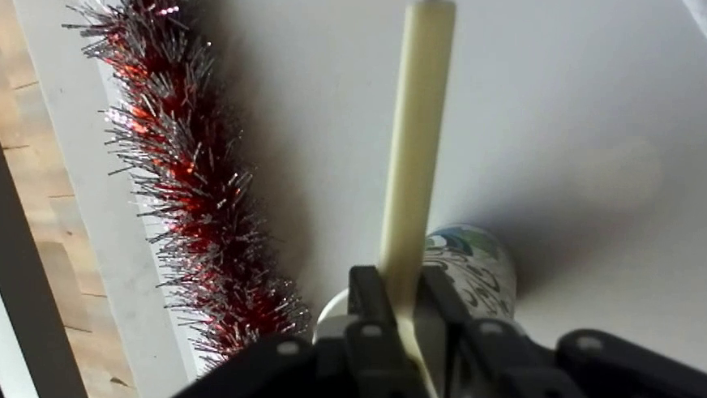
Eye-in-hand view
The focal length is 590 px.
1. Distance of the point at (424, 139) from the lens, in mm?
147 mm
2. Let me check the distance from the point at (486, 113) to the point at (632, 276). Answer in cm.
11.4 cm
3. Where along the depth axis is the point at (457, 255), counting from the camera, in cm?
28.9 cm
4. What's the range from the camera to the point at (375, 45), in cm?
34.0 cm
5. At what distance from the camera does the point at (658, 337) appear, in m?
0.328 m
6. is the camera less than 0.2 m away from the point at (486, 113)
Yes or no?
no
